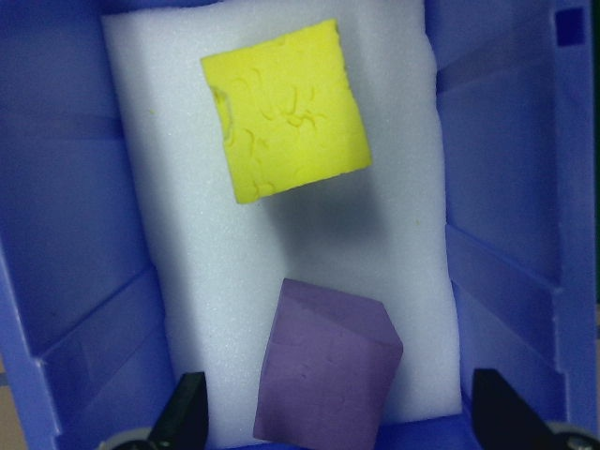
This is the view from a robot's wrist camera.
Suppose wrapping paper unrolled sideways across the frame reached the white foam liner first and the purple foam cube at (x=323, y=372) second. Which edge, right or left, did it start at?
left
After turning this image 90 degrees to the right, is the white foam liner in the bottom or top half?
top
